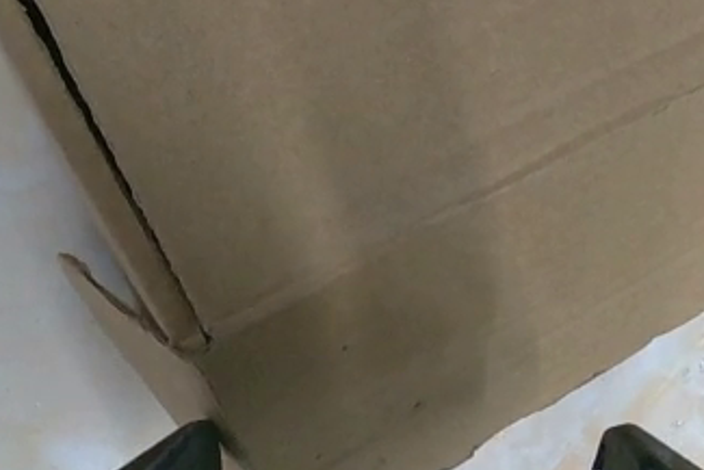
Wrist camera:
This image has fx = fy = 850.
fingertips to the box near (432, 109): 6cm.
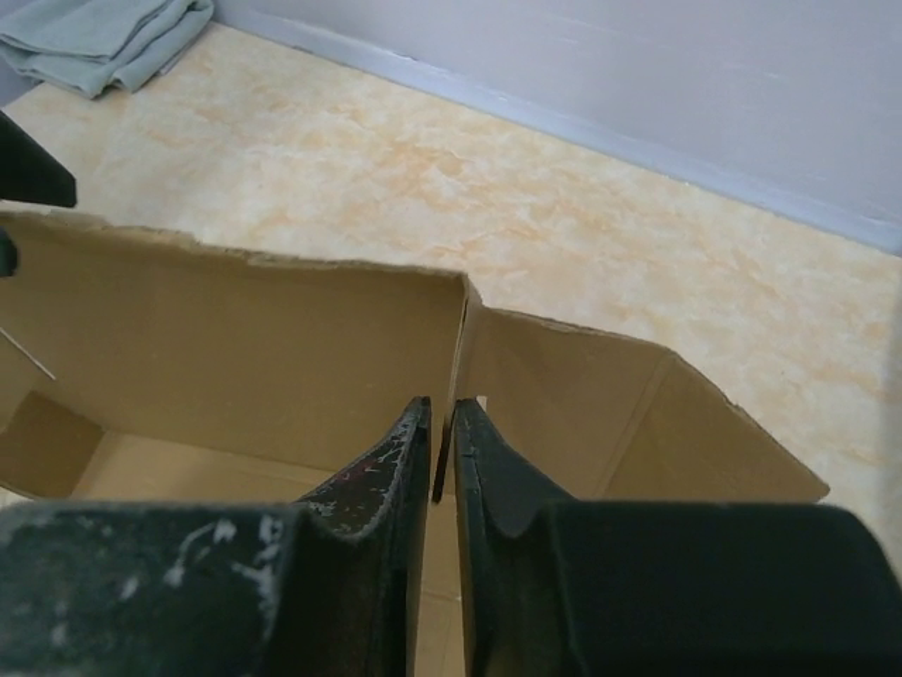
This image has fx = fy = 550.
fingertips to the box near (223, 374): 16cm.
